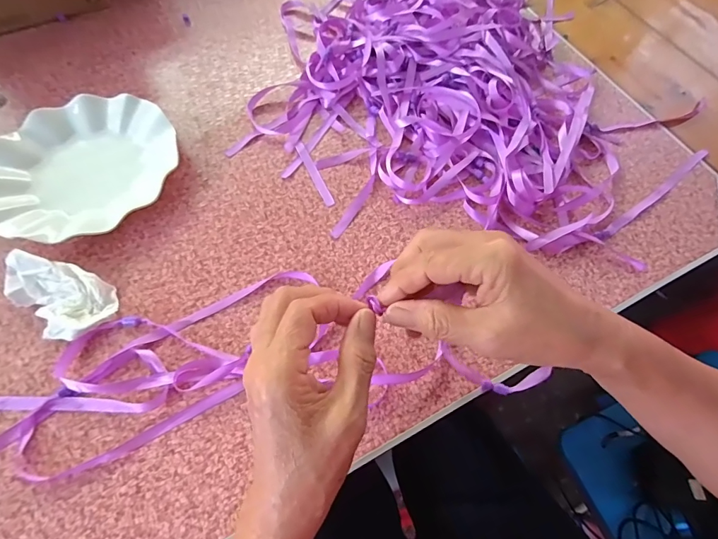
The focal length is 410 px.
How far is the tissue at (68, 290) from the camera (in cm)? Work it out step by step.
Edge pixels: (4, 279), (118, 310)
Actual size: about 10.5 cm
Size in pixels = sqrt((118 - 4)^2 + (310 - 279)^2) = 118 px
Depth = focal length * actual size / size in pixels = 410 * 10.5 / 118 = 36.5 cm
